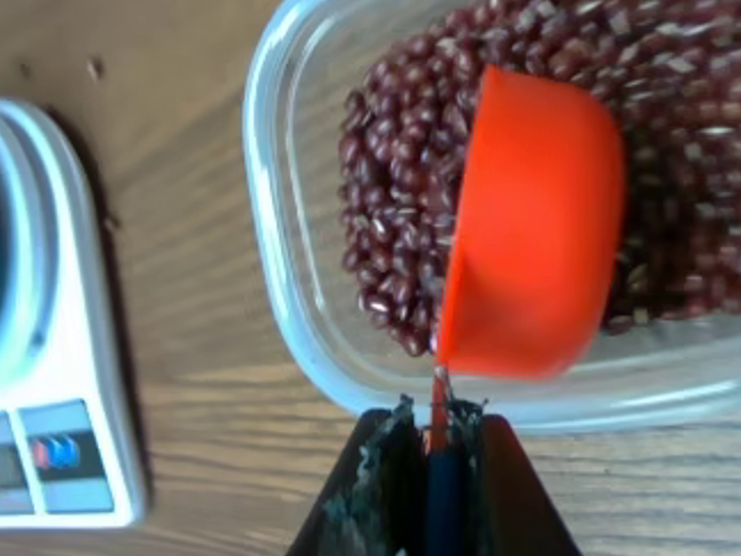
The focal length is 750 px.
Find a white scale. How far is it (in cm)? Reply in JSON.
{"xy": [35, 401], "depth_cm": 36.4}
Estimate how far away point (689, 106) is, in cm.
17.2
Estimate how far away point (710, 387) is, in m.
0.135
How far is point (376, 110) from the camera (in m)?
0.213
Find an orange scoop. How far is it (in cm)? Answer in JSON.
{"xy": [543, 193], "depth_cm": 12.9}
